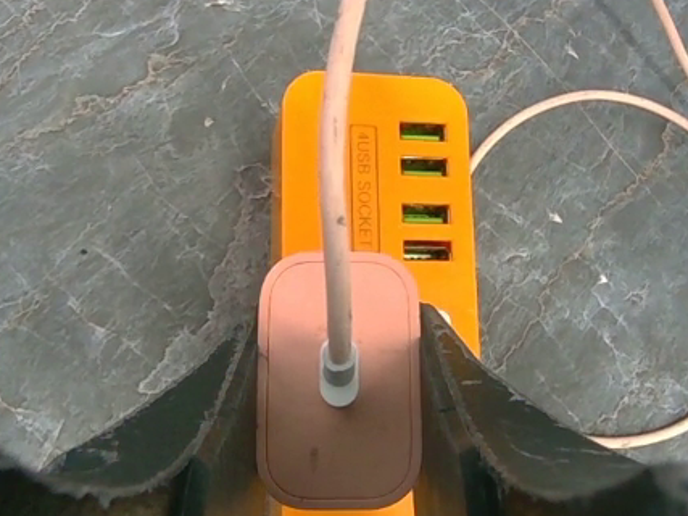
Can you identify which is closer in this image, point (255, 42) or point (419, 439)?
point (419, 439)

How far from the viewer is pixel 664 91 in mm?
233

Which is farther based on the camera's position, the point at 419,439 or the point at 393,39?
the point at 393,39

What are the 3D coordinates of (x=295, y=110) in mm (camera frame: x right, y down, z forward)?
(-12, -37, 174)

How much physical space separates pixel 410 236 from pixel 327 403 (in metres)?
0.068

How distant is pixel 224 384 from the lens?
0.100 meters

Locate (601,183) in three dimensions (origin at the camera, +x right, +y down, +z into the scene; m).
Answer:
(0.083, -0.024, 0.222)

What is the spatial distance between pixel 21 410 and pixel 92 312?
0.030m

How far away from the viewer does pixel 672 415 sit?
213mm

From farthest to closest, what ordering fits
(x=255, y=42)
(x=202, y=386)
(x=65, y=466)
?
(x=255, y=42)
(x=202, y=386)
(x=65, y=466)

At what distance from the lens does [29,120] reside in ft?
0.626

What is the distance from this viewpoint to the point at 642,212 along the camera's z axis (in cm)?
22.3

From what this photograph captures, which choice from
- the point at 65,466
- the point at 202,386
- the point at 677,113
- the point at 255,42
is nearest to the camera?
the point at 65,466

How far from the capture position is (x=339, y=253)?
110mm

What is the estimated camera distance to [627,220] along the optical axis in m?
0.221

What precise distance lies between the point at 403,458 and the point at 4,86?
15.2 cm

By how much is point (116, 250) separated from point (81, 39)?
0.204 feet

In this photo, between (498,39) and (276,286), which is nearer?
(276,286)

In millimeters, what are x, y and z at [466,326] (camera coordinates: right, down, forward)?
(30, 17, 172)

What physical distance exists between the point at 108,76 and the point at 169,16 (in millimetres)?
26

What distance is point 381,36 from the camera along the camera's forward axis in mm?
215

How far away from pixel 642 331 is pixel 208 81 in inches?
5.99

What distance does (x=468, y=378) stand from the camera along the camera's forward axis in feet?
0.335
